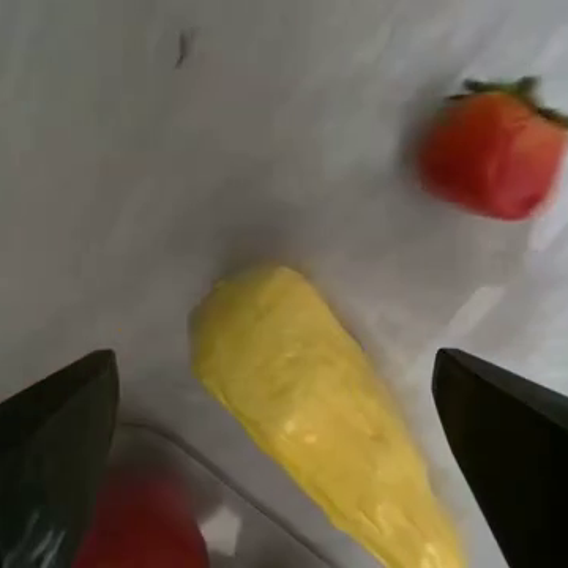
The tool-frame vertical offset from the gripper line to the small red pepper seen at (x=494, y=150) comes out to 1.8 in up.
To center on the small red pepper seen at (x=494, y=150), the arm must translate right.
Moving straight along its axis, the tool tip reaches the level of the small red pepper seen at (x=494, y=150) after 0.7 in.
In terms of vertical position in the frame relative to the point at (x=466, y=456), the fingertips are further up.
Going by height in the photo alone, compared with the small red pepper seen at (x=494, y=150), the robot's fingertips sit lower.
